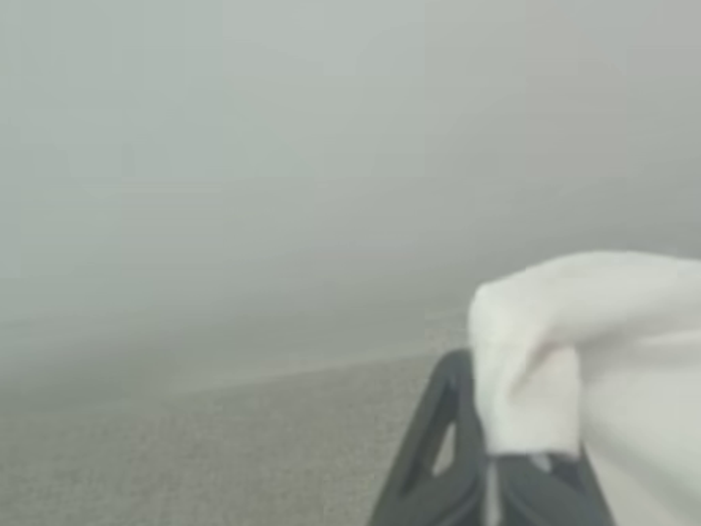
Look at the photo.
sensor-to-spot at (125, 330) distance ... 59.4 cm
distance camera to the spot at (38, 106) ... 48.9 cm
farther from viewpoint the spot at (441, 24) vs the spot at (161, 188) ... the spot at (161, 188)
